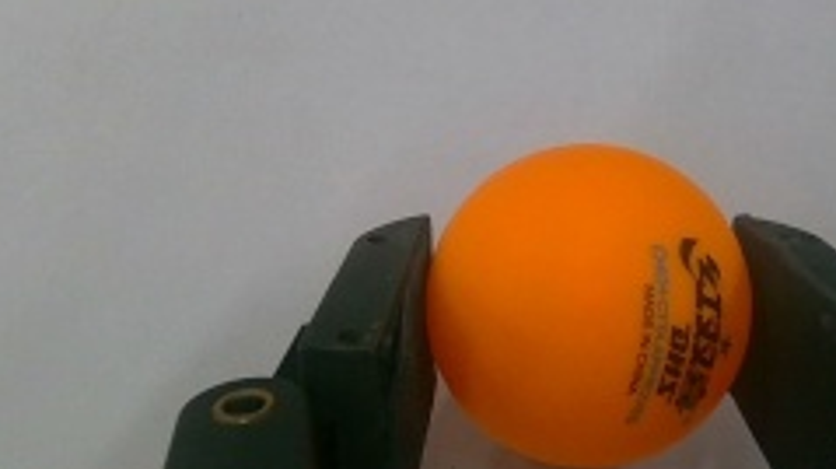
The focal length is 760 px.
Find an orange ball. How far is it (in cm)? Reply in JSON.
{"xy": [589, 281], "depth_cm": 7.5}
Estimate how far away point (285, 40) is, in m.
0.149
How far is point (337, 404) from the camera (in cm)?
7.4
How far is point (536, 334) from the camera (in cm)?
7.7
